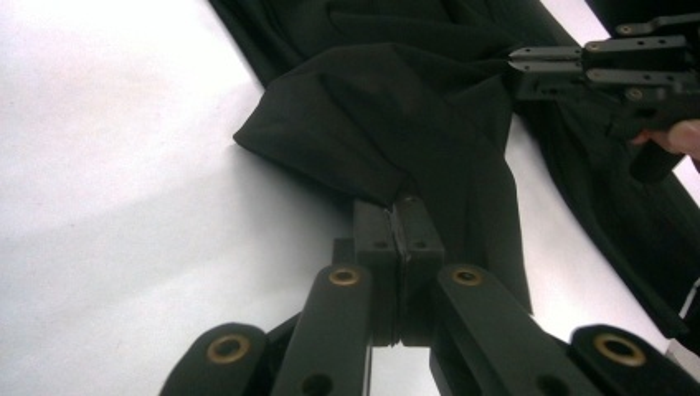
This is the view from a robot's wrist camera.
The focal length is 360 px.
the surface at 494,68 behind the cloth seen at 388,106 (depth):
7.4 cm
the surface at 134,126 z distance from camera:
14.0 cm
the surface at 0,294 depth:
10.5 cm
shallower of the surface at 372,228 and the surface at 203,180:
The surface at 372,228
